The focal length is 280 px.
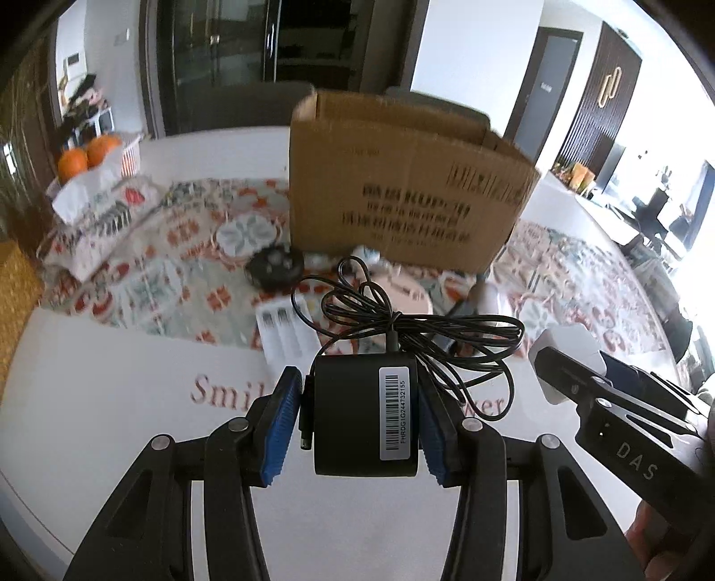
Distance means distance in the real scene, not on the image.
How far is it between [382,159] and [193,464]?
223mm

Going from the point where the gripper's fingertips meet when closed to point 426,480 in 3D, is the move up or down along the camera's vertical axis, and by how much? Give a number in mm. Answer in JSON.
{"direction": "down", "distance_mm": 101}

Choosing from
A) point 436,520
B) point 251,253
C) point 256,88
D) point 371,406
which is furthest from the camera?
point 256,88

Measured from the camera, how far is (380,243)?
27.4 cm

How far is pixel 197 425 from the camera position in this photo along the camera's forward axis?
177 millimetres

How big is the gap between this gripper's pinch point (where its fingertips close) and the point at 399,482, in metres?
0.11

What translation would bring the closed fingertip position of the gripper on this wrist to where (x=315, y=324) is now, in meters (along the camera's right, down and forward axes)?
(-0.035, -0.016, 0.116)

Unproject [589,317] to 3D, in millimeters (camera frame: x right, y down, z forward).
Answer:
(360, 20, 306)

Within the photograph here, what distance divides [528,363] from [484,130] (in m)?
0.29

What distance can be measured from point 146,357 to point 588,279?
649mm

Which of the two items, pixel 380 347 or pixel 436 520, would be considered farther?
pixel 380 347

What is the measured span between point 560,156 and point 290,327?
9.814 feet

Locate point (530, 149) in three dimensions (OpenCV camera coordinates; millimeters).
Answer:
(2234, -1958, 2556)

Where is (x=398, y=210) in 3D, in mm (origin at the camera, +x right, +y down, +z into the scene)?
(40, -85, 238)

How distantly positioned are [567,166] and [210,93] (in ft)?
9.52

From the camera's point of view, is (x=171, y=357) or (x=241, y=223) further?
(x=241, y=223)

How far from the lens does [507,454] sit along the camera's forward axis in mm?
65

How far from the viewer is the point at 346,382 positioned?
0.10m

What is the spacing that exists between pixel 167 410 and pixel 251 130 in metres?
0.65

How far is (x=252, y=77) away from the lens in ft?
3.50

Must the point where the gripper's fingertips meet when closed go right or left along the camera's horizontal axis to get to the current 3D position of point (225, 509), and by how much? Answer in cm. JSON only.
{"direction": "left", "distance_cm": 2.9}

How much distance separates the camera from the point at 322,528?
0.15m

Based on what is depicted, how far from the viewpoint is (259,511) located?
0.15 meters

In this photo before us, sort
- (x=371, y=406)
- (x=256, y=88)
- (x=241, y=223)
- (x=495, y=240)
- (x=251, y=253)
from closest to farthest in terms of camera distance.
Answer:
(x=371, y=406)
(x=495, y=240)
(x=251, y=253)
(x=241, y=223)
(x=256, y=88)

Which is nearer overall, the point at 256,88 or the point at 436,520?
the point at 436,520

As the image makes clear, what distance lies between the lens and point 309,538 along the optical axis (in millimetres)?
140

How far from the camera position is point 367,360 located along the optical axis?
0.11 metres
